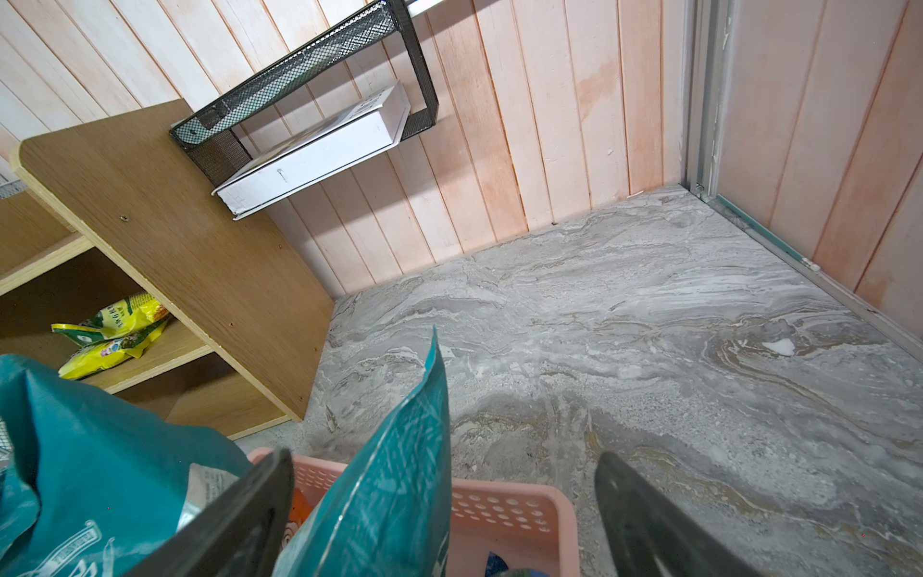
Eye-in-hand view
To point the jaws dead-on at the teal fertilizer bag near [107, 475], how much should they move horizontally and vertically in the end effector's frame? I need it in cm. left 18.6 centimeters, down 8.0 centimeters
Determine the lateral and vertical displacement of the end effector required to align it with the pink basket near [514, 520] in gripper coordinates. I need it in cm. right 5.7 centimeters, down 18.8 centimeters
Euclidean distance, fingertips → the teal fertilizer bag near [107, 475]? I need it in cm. 20.9 centimeters
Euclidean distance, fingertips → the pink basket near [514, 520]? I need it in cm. 21.7 centimeters
